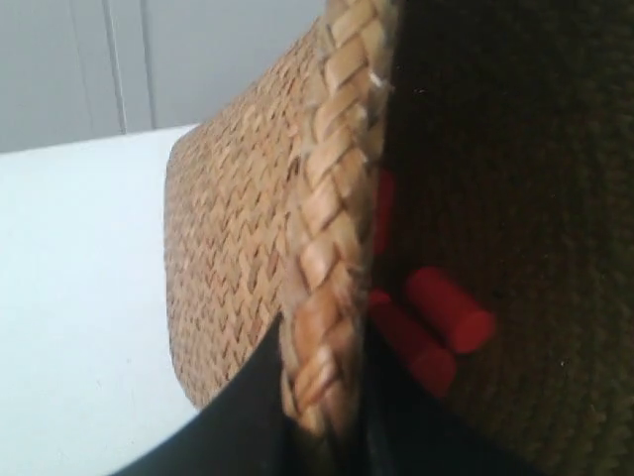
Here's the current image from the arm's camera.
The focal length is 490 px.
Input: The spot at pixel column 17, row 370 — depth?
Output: Depth: 39.2 centimeters.
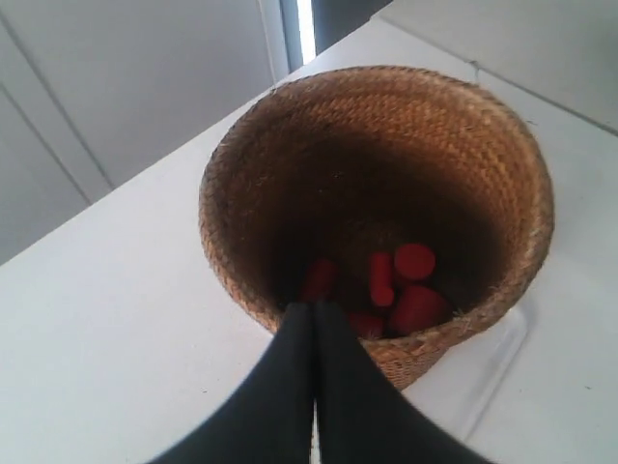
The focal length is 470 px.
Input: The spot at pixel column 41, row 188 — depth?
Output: Depth: 105.3 centimeters.
